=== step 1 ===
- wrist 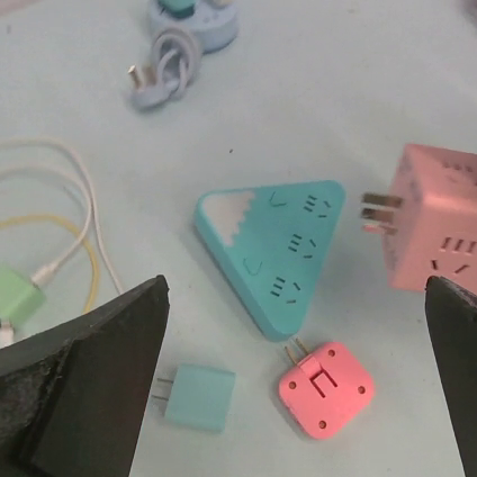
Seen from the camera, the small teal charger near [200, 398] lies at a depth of 31 centimetres.
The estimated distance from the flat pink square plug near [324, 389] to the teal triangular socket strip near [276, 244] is 12 centimetres.
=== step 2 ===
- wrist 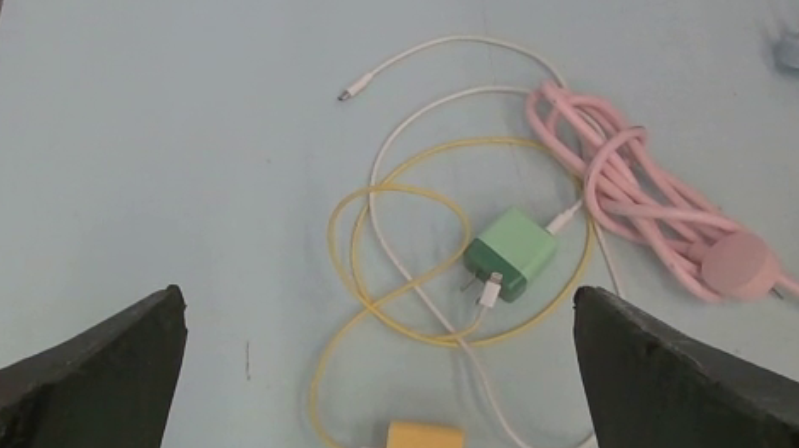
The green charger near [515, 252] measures 4 centimetres across.
